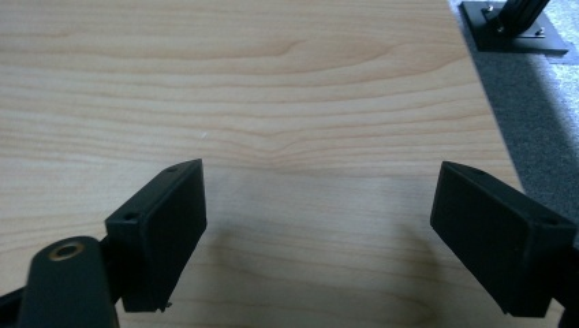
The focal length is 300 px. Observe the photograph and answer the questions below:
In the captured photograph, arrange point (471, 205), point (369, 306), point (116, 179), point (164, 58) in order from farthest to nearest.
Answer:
point (164, 58) > point (116, 179) > point (369, 306) > point (471, 205)

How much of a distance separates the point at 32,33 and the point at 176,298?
0.585 ft

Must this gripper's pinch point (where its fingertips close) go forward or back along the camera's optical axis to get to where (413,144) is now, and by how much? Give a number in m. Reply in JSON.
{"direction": "forward", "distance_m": 0.019}

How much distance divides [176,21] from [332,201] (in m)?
0.142

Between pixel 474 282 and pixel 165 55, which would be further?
pixel 165 55

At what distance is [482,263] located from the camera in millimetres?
76

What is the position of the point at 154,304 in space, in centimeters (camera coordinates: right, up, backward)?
(-3.0, -3.2, -6.7)

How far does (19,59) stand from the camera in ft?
0.522

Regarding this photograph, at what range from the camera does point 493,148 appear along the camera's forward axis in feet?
0.425

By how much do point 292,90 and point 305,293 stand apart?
0.092 m

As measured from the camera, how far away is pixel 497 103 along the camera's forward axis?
2.802 ft

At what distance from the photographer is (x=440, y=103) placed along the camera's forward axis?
0.469ft

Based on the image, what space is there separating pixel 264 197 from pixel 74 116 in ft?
0.325

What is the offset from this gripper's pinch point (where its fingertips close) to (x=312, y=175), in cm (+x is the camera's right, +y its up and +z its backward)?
(0.1, 0.2, -1.2)

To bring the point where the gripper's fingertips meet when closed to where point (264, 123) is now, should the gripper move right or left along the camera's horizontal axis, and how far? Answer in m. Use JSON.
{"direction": "left", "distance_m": 0.020}

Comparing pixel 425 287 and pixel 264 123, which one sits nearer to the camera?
pixel 425 287

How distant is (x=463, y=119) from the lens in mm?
138

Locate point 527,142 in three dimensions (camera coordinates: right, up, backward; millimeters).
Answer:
(636, 56, -785)

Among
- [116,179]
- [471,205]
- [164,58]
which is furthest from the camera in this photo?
[164,58]

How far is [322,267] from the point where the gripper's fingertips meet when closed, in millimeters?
31

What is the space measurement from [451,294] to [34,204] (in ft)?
0.525

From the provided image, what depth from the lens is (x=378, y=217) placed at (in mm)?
115

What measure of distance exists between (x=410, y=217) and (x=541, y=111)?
39.27 inches

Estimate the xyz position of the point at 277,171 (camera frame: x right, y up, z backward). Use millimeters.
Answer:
(-5, -3, -125)

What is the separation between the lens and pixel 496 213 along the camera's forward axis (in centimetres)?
7.1

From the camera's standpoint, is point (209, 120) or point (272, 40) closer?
point (209, 120)

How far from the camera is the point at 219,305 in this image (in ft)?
0.329
